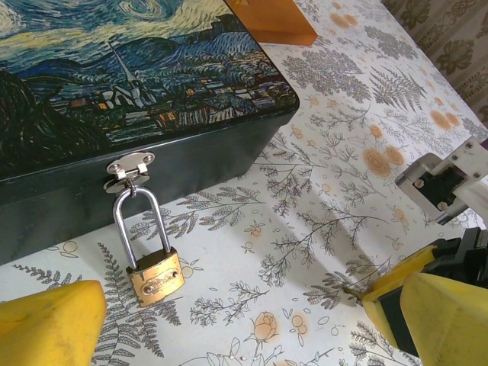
Question: gripper too close to the painted box at pixel (x=107, y=79). which way should it move sideways, left or right?
Answer: Right

Question: Tell me the move, in the camera's own directions (left/right, up/down, forward/back), that brings the padlock at pixel (x=155, y=274) to where the silver shackle at pixel (x=134, y=190) is.
Answer: 0.5cm left, then 4.9cm up, then 1.8cm back

Question: On the screen, to get to the silver shackle, which vertical direction does the painted box at pixel (x=107, y=79) need to take?
Answer: Down

Question: With a forward move of 15cm, do the fingertips end up beyond where they'd be level with the painted box at pixel (x=107, y=79)? Reply YES or NO.
Answer: YES

